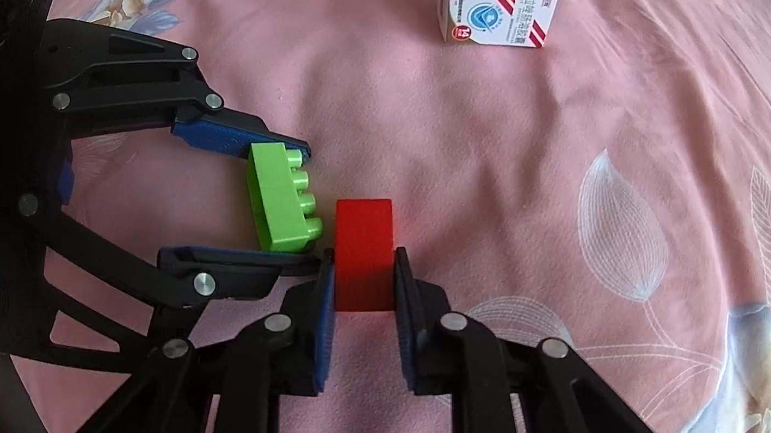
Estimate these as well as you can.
Give your best guess for how wide the red block is. -> 1.9 cm
Could you estimate how far the red block is from the camera? -> 11.2 cm
Give me the longest visible dimension of the red block. -> 3.9 cm
